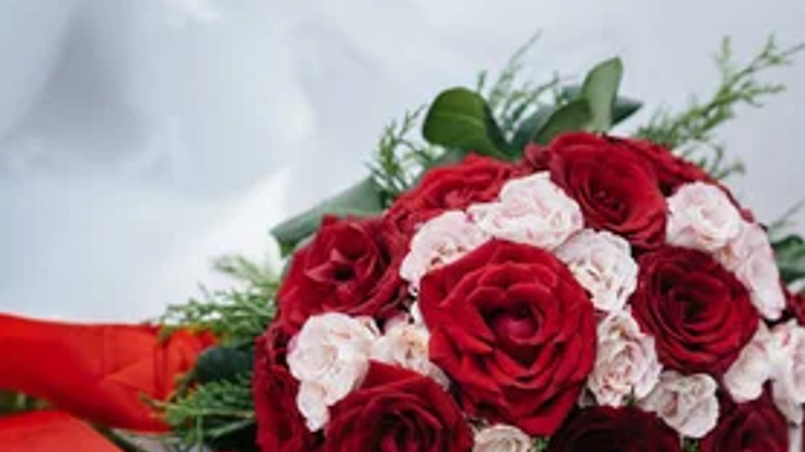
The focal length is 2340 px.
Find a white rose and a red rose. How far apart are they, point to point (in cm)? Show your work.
White rose: at (328, 363), depth ≈ 88.5 cm
Red rose: at (285, 436), depth ≈ 91.0 cm
Difference in the image plane ≈ 3.5 cm
Depth difference = 91.0 - 88.5 = 2.5 cm
Total distance = sqrt(difference in the image plane^2 + depth difference^2) = sqrt(3.5^2 + 2.5^2) = 4.3 cm
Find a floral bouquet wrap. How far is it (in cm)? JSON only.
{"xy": [409, 404], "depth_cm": 86.1}
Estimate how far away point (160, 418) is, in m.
0.986
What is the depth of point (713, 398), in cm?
90.1
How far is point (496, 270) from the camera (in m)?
0.868
